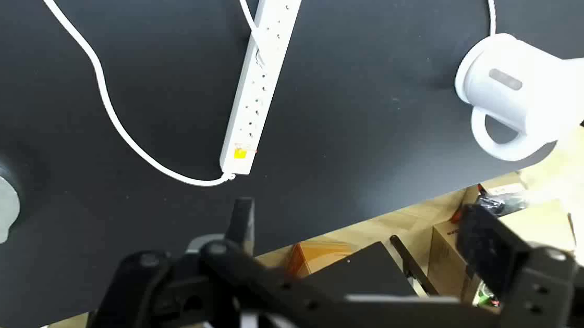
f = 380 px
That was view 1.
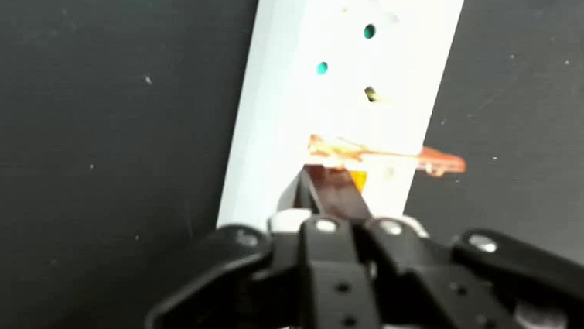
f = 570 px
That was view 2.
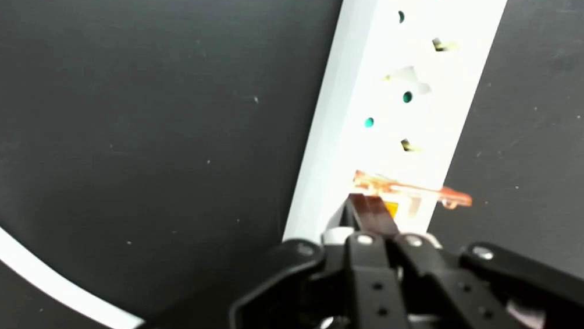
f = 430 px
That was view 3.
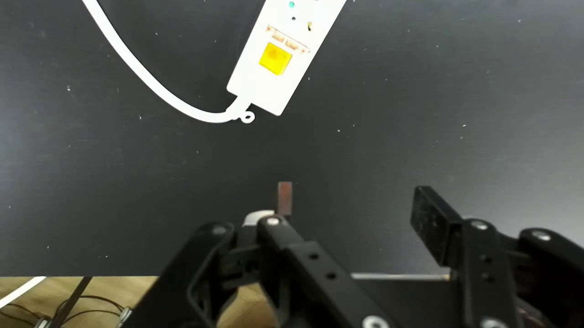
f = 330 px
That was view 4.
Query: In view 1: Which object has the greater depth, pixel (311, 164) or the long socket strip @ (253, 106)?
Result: pixel (311, 164)
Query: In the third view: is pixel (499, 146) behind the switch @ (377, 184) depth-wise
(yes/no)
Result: yes
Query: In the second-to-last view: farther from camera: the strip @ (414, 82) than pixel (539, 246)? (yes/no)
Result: no
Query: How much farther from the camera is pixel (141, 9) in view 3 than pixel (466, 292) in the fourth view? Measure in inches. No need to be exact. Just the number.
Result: 3
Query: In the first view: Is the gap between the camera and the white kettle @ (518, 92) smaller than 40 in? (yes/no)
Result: yes
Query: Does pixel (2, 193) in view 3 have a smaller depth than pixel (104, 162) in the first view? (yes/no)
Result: yes
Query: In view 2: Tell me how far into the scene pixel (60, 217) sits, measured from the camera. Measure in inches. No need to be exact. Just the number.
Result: 7
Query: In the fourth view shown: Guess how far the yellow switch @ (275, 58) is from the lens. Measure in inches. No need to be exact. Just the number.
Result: 10
